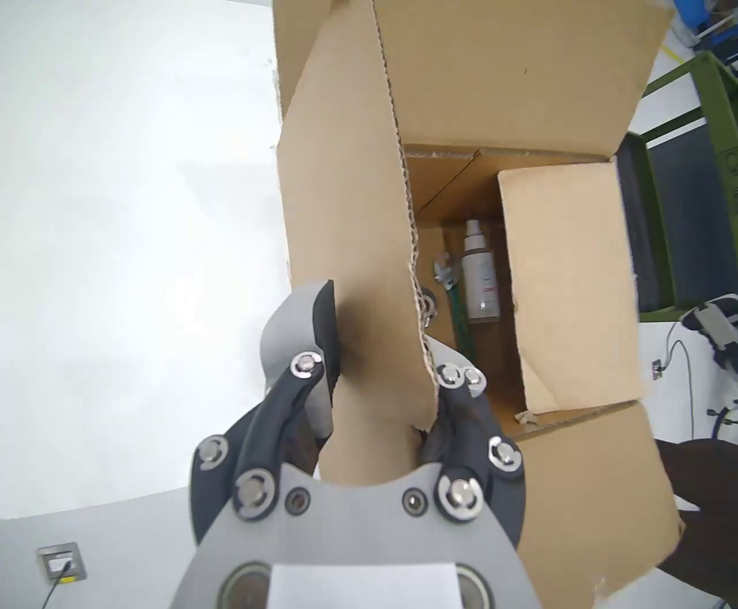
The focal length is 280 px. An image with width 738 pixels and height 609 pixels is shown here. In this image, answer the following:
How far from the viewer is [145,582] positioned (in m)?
0.27

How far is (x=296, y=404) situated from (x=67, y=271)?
34.4 cm

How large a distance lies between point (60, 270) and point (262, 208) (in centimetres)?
21.8

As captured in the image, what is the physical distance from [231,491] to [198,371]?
28.0 centimetres

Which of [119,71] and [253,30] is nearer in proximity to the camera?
[119,71]

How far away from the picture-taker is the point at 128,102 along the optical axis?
0.29 metres

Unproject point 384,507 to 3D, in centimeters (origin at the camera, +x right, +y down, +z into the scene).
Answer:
(0.5, 4.1, 5.5)

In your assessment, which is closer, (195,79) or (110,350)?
(110,350)

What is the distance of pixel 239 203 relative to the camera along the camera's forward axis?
1.061 ft

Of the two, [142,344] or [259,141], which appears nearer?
[142,344]

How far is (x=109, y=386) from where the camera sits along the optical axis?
0.885 feet

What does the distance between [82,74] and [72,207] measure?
159 mm

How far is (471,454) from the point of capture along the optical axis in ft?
0.22

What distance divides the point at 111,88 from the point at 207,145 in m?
0.12

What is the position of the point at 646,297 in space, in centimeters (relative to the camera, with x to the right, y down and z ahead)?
(101.9, -3.7, 91.1)

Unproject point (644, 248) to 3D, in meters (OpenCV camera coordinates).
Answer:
(1.050, -0.221, 0.941)

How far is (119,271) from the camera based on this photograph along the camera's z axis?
0.28m

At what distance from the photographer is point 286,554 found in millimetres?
48

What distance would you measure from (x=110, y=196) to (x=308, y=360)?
34.4 centimetres

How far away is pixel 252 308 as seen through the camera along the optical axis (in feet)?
1.05

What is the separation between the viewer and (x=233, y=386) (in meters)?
0.31
